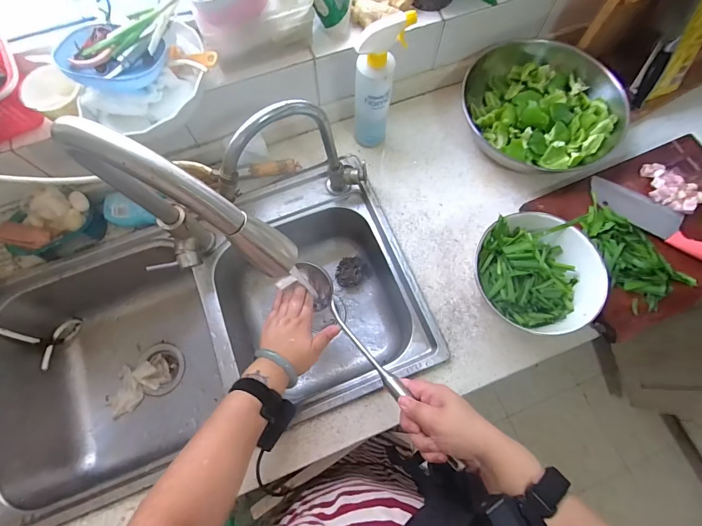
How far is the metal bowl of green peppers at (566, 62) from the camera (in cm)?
68.9
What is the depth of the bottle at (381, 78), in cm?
61.5
